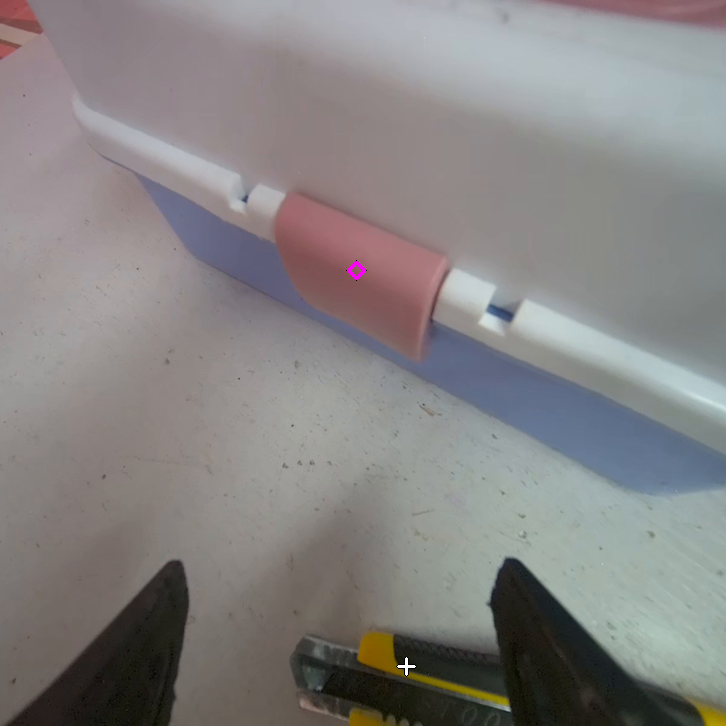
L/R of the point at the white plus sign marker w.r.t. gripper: Right.
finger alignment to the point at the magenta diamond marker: 0.6 centimetres to the right and 6.1 centimetres up.
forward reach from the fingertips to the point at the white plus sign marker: 1.3 centimetres.
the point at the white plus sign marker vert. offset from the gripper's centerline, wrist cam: 5.4 centimetres down.
